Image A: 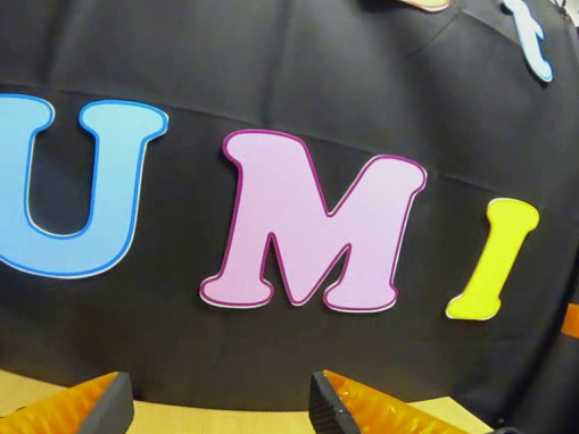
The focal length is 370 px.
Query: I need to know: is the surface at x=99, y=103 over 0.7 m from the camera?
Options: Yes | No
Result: No
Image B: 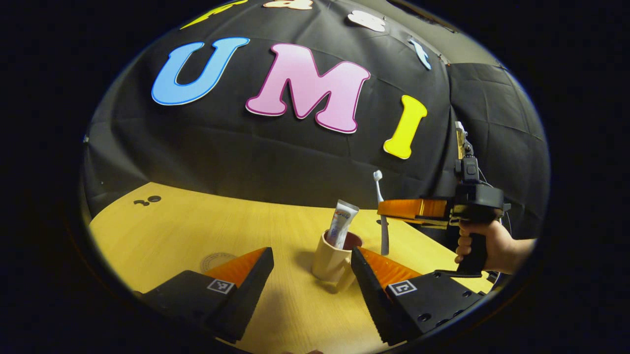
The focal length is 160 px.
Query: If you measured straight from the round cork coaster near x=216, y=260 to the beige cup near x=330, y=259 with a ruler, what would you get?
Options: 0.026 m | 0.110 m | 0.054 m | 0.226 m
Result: 0.226 m
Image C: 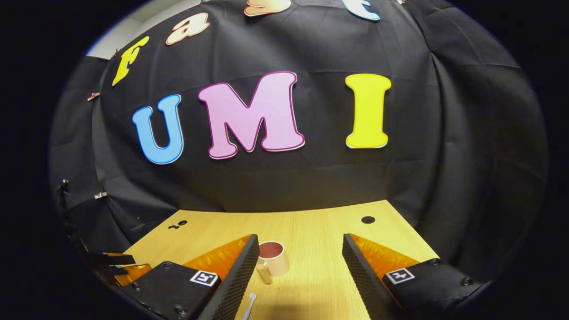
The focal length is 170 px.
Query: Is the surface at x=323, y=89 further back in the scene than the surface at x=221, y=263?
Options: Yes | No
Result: Yes
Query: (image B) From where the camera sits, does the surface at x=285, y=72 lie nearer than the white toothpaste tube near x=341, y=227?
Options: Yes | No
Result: No
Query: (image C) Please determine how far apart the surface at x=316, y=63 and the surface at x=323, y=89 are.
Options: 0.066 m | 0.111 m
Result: 0.111 m
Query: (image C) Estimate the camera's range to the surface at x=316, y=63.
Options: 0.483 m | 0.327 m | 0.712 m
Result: 0.483 m
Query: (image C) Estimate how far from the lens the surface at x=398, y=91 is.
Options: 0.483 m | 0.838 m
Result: 0.483 m
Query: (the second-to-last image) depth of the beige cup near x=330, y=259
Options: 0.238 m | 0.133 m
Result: 0.238 m
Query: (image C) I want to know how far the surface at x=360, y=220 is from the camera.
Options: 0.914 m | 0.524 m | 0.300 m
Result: 0.524 m
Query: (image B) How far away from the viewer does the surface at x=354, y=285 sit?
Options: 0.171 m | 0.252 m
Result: 0.252 m
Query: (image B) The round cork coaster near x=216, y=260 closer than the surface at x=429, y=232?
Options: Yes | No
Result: Yes
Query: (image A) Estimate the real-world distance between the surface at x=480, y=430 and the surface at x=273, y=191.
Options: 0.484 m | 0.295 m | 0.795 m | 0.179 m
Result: 0.795 m
